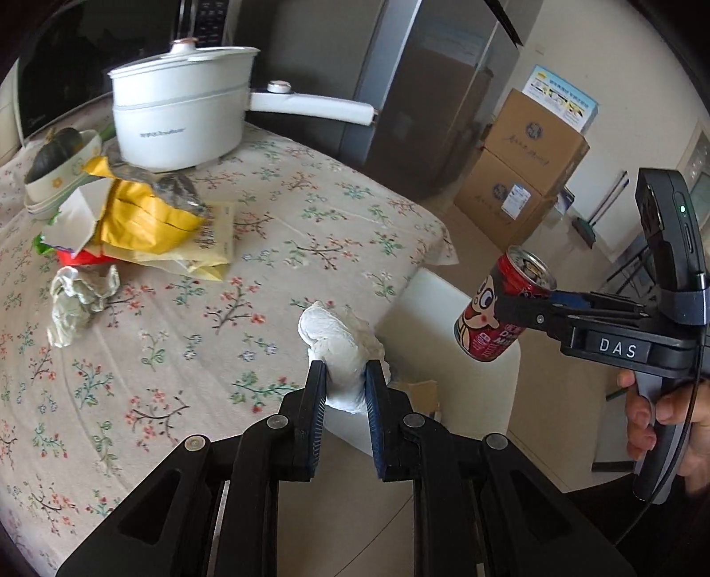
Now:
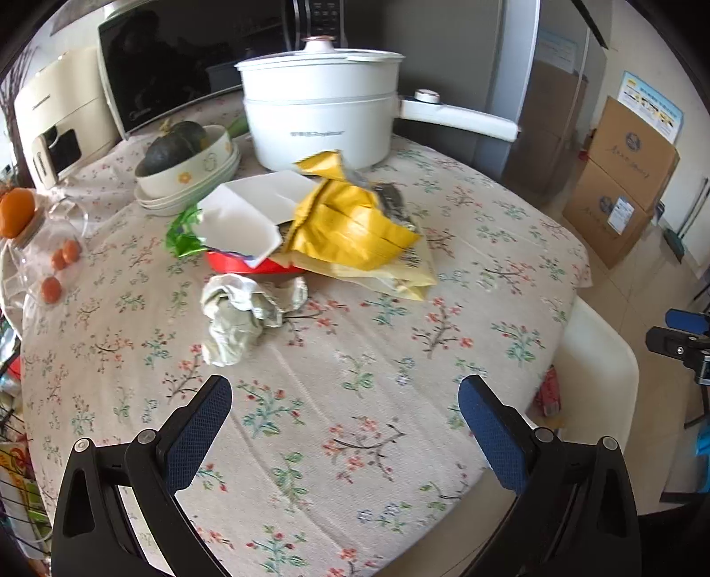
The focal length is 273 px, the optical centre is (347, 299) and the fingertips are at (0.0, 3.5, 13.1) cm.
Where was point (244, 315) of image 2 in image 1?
[74, 301]
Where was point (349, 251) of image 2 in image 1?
[140, 237]
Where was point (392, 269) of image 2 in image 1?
[183, 251]
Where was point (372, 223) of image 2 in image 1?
[156, 211]
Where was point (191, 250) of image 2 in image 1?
[46, 249]
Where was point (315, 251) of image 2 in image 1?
[115, 240]
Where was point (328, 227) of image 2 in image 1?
[124, 218]
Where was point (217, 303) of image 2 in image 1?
[58, 292]
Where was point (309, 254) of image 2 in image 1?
[111, 244]
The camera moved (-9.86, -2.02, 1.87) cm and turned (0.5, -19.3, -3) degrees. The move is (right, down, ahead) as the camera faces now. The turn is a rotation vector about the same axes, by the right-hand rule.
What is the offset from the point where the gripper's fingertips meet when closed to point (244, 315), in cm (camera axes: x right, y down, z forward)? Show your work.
In image 1: (74, 301)
Lens distortion: too large to triangulate
Depth ≈ 20.2 cm
Right of the camera ≈ -8.0 cm
Down from the camera ≈ 1.2 cm
From the fingertips = (right, down, depth) − fingertips = (-8.0, 1.2, 20.2) − (0.0, 3.5, 13.1) = (-8.0, -2.3, 7.1) cm
Between the fingers? no
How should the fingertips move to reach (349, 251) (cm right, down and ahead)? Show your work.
In image 1: (140, 237)
Lens distortion: too large to triangulate
Depth ≈ 19.3 cm
Right of the camera = (x − centre x) × depth / focal length = (349 − 347) × 19.3 / 273 = 0.1 cm
Down from the camera = (y − centre y) × depth / focal length = (251 − 299) × 19.3 / 273 = -3.4 cm
From the fingertips = (right, down, depth) − fingertips = (0.1, -3.4, 19.3) − (0.0, 3.5, 13.1) = (0.1, -6.9, 6.2) cm
Between the fingers? no
